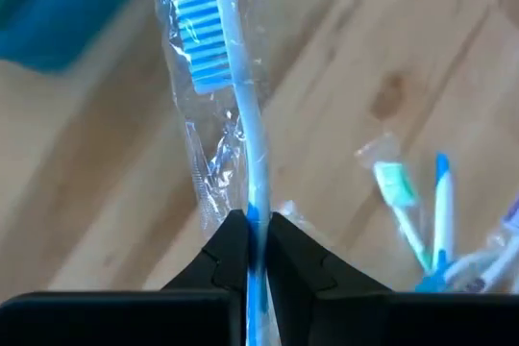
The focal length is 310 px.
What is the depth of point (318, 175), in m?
0.20
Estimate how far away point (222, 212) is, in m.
0.19
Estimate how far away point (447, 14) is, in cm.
20.7
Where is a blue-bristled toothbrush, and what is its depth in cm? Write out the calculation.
Pixel: (444, 187)
Opposite edges: (442, 268), (447, 157)
Size in pixels = √((447 − 442)² + (268 − 157)²) = 111 px
True size ≈ 7.2 cm
Depth = focal length × true size ÷ size in pixels = 310 × 7.2 ÷ 111 = 20.1 cm
